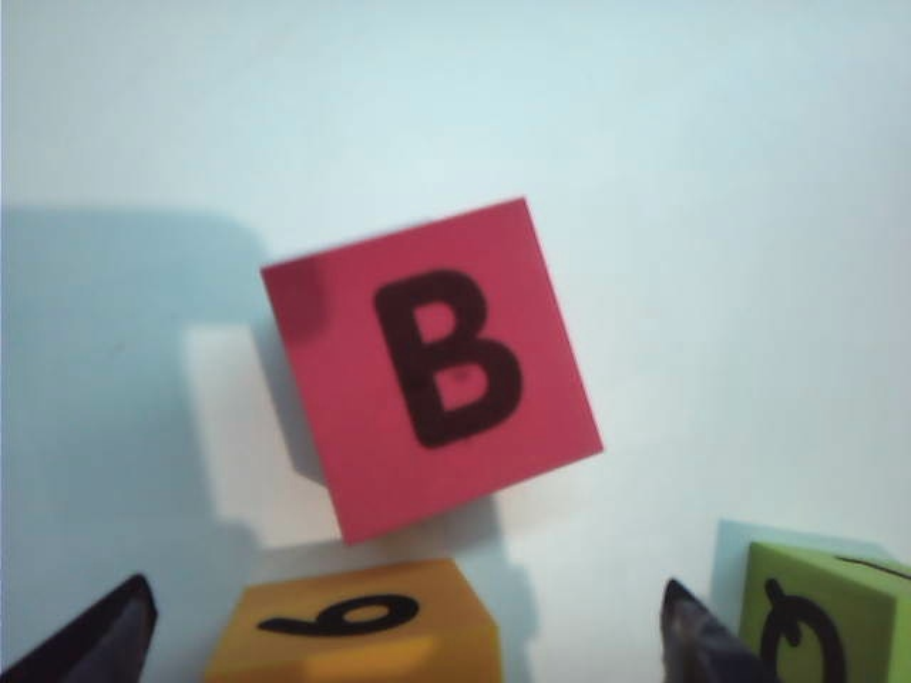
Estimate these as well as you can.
Viewing this image upside down (turned, not mirrored), which side of the block near x=406, y=622 is the cube near x=827, y=618 on, right or left?
A: right
B: left
B
Which direction, left or right as seen by the camera, moves the block near x=406, y=622 horizontally farther from the cube near x=827, y=618?
A: right
B: left
B
